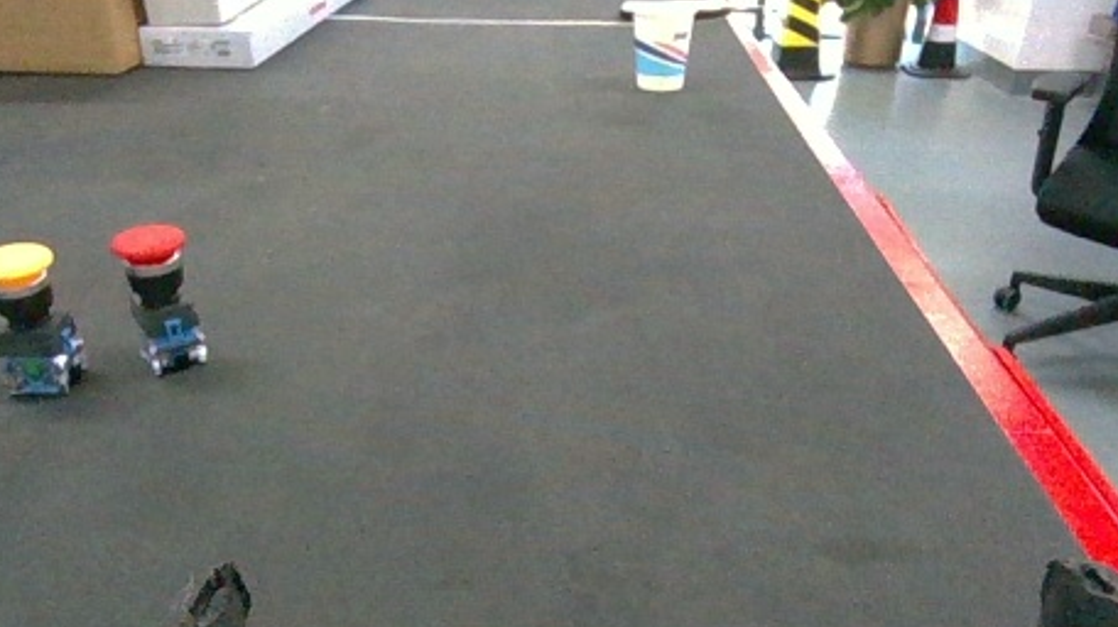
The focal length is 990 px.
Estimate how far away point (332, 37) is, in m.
1.313
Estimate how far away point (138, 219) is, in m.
0.765
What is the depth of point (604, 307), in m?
0.650
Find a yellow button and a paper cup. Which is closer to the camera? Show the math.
Yellow button: pixel (18, 265), depth ≈ 49.9 cm
Paper cup: pixel (665, 23), depth ≈ 106.5 cm
Comparison: 49.9 < 106.5
Answer: yellow button
